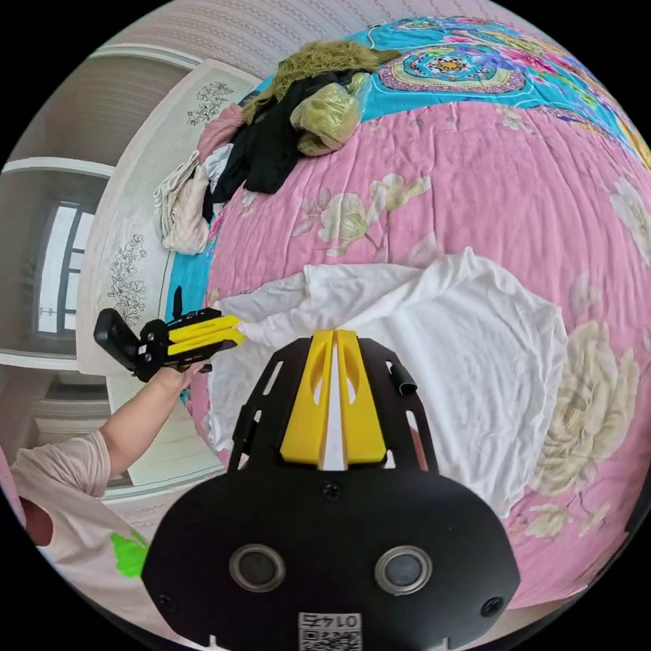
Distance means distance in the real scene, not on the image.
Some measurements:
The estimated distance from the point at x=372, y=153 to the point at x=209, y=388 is 61.0 cm.
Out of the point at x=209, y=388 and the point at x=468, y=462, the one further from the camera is the point at x=209, y=388.
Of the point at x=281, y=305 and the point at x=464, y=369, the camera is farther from the point at x=281, y=305.
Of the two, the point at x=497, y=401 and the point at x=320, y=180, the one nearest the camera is the point at x=497, y=401.
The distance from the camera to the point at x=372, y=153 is 24.7 cm.
